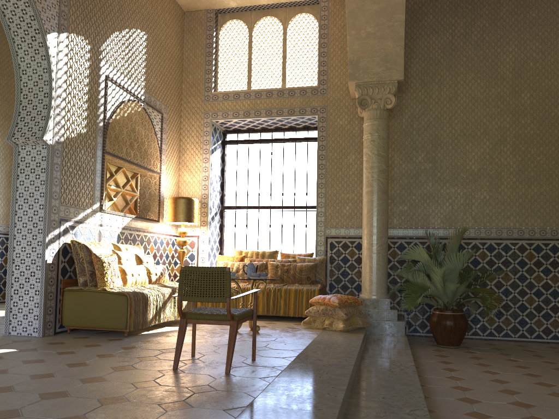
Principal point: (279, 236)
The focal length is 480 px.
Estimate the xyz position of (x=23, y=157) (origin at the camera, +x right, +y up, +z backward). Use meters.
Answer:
(-4.21, 1.29, -7.96)

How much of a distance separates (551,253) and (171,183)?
9.10 meters

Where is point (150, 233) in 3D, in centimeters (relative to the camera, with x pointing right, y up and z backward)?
(-300, 8, -1124)

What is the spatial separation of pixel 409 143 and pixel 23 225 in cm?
839

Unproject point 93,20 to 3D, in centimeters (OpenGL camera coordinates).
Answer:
(-347, 403, -901)

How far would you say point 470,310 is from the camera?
10604 millimetres

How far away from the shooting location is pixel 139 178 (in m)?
11.2

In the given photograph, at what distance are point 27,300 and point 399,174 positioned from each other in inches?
326

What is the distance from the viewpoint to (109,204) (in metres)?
10.0

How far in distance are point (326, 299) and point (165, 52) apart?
24.0 ft

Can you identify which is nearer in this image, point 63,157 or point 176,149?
point 63,157

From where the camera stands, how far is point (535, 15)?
11104 mm

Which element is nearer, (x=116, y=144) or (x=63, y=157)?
(x=63, y=157)

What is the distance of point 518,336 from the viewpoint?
10.8 meters

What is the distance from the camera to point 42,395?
14.5ft

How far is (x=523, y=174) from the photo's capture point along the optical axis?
431 inches

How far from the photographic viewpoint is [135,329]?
28.8 ft

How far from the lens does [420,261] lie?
1032cm

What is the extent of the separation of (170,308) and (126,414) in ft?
17.6

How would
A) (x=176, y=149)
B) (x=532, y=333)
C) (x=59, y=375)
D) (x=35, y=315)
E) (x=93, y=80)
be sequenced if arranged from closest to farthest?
(x=59, y=375) → (x=35, y=315) → (x=93, y=80) → (x=532, y=333) → (x=176, y=149)

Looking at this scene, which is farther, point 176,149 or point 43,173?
point 176,149

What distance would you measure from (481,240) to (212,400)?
858cm

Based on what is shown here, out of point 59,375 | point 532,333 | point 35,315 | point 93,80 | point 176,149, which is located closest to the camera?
point 59,375
